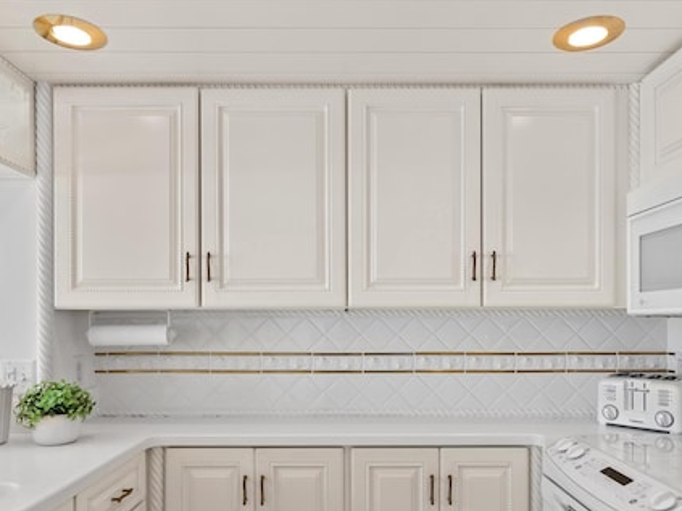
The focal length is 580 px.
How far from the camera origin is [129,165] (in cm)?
215

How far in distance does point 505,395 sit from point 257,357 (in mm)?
1053

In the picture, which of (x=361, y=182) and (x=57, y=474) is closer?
(x=57, y=474)

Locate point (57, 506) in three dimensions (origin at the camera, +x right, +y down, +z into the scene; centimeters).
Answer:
(-67, 60, 132)

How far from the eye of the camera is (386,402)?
7.76 feet

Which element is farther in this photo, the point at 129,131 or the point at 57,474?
the point at 129,131

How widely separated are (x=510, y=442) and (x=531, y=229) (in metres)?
0.77

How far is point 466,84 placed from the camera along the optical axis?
7.12ft

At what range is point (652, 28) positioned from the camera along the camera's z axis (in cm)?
178

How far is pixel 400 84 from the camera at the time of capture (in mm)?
2165

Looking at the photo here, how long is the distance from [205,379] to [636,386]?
1657 millimetres

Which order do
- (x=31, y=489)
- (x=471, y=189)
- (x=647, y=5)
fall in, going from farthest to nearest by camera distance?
(x=471, y=189) → (x=647, y=5) → (x=31, y=489)

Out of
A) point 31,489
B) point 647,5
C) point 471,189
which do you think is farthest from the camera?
point 471,189

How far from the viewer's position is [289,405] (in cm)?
236

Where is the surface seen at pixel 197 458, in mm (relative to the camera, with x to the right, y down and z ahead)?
(-491, 695, 1912)

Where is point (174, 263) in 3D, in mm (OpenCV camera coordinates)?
(-608, 34, 2113)

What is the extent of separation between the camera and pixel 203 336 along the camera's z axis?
7.90 feet

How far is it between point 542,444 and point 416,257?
77 centimetres

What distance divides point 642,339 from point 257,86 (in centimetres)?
185

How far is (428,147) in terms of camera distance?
214cm

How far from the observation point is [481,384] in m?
2.37

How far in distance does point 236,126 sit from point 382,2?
2.47 feet
